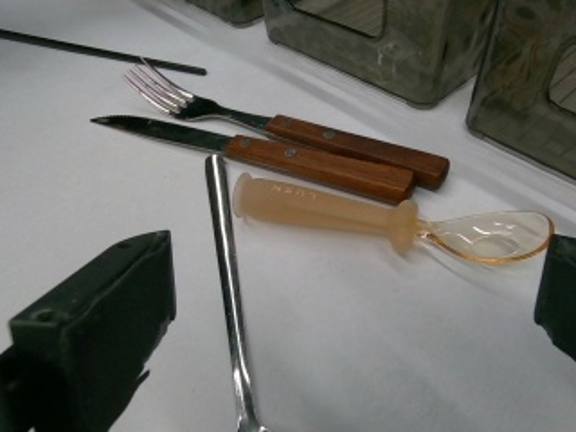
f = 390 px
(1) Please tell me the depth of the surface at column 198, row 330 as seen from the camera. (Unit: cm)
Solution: ~14.9 centimetres
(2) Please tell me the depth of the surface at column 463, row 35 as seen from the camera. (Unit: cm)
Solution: ~19.8 centimetres
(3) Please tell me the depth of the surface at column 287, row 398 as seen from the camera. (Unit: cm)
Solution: ~12.8 centimetres
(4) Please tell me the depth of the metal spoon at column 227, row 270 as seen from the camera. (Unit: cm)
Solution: ~16.5 centimetres
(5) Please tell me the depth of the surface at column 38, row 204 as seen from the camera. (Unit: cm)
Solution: ~20.8 centimetres
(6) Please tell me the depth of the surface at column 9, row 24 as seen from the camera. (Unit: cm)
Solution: ~37.9 centimetres
